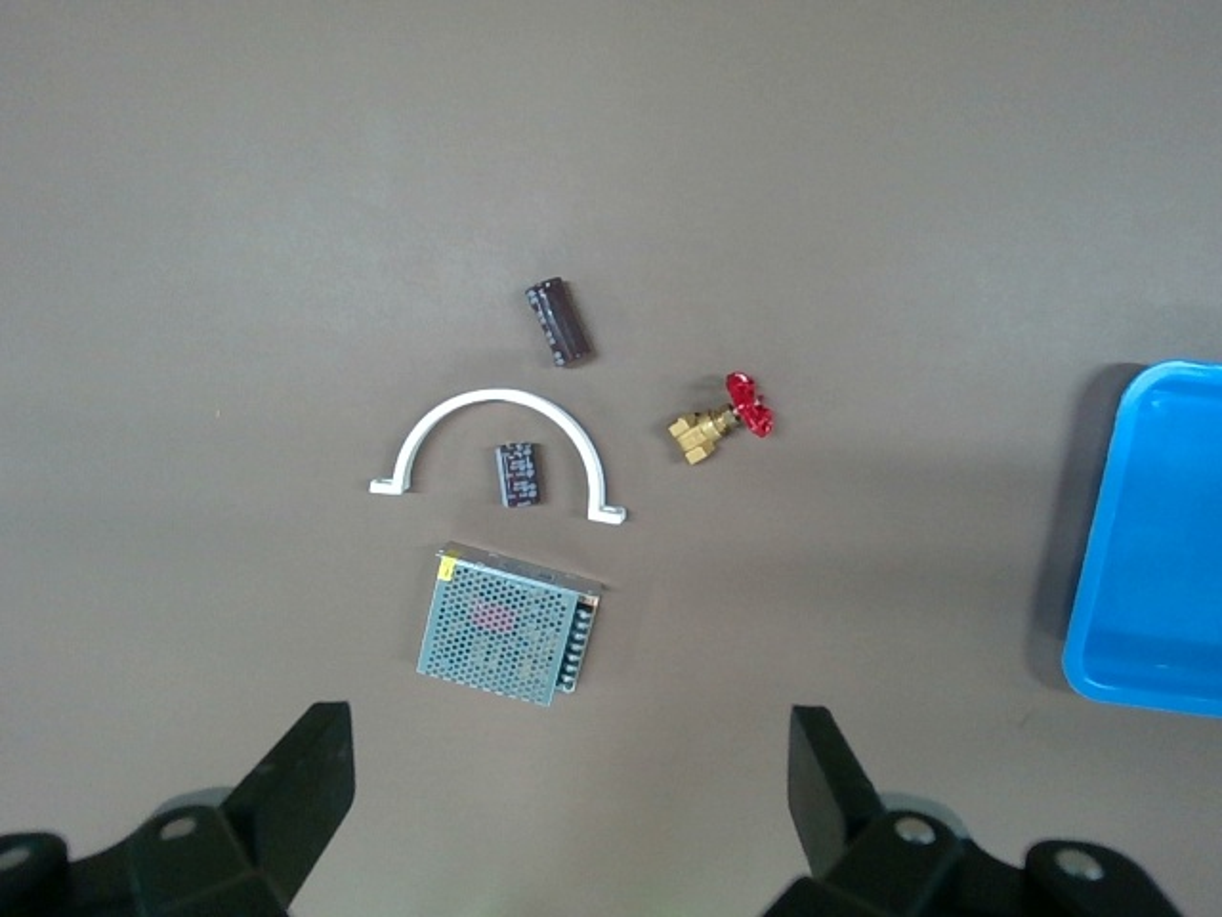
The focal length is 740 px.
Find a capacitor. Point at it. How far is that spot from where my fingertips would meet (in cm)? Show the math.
Where the fingertips would meet: pixel (570, 746), depth ≈ 16.4 cm
Capacitor: pixel (560, 319), depth ≈ 54.8 cm
Ahead = object depth - fingertip depth = 54.8 - 16.4 = 38.4 cm
Right of the fingertips ≈ -3.2 cm
Down from the fingertips ≈ -17.1 cm
Straight-line distance = √(ahead² + right² + down²) = √(38.4² + (-3.2)² + (-17.1)²) = 42.2 cm
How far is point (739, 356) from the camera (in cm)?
56.8
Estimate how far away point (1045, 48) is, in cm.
52.4
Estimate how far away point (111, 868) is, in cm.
10.2
